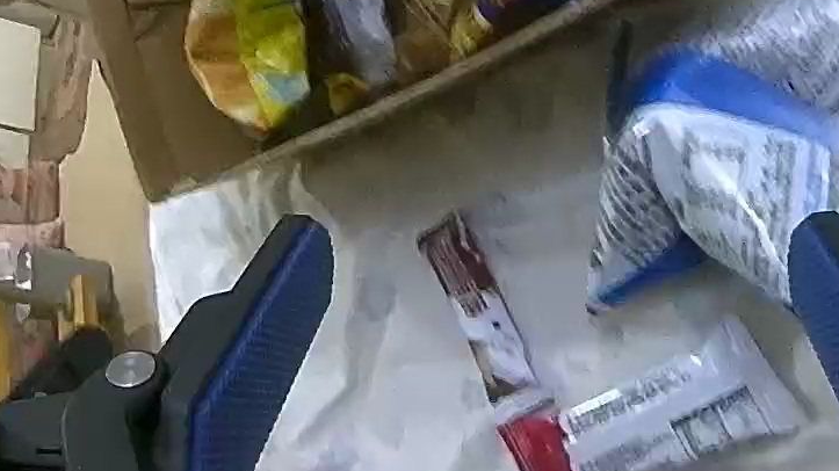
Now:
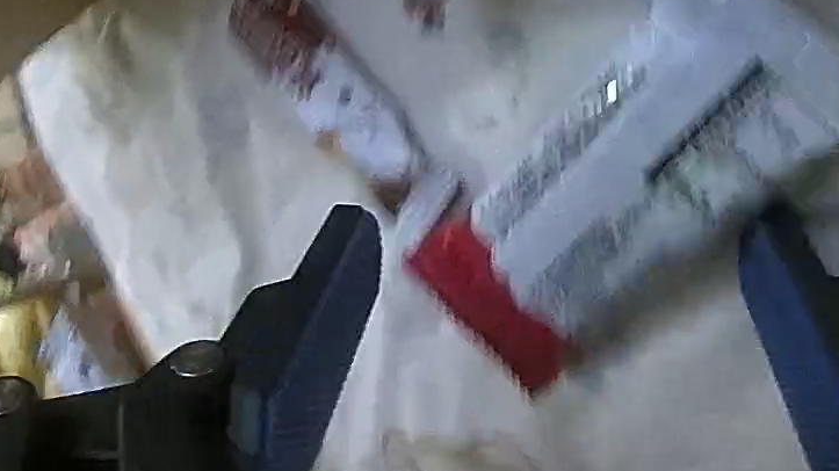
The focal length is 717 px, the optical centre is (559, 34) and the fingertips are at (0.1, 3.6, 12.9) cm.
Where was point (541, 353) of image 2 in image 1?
out of view
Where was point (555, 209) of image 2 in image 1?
[613, 427]
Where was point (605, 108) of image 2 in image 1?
[662, 385]
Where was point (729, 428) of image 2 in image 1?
out of view
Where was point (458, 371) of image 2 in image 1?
out of view
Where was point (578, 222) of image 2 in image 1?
[624, 437]
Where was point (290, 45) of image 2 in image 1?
[468, 281]
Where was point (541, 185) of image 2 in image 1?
[610, 413]
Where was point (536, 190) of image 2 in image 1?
[606, 415]
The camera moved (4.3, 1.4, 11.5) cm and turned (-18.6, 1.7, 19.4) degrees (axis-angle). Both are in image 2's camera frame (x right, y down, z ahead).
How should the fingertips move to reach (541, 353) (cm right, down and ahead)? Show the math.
Same point in image 1: out of view, so can't triangulate
Depth ≈ 14.1 cm
Right of the camera ≈ -0.4 cm
Down from the camera ≈ 6.7 cm
From the fingertips = (right, down, depth) - fingertips = (-0.4, 6.7, 14.1) - (0.1, 3.6, 12.9) = (-0.5, 3.1, 1.2) cm
Would the fingertips close on that exact spot? no
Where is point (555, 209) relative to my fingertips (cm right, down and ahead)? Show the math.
Same point in image 1: (613, 427)
Lens distortion: too large to triangulate
Depth ≈ 12.6 cm
Right of the camera = (x - centre x) * depth / focal length = (555 - 559) * 12.6 / 717 = -0.1 cm
Down from the camera = (y - centre y) * depth / focal length = (209 - 34) * 12.6 / 717 = 3.1 cm
From the fingertips = (right, down, depth) - fingertips = (-0.1, 3.1, 12.6) - (0.1, 3.6, 12.9) = (-0.2, -0.5, -0.3) cm
Would the fingertips close on that exact spot? yes
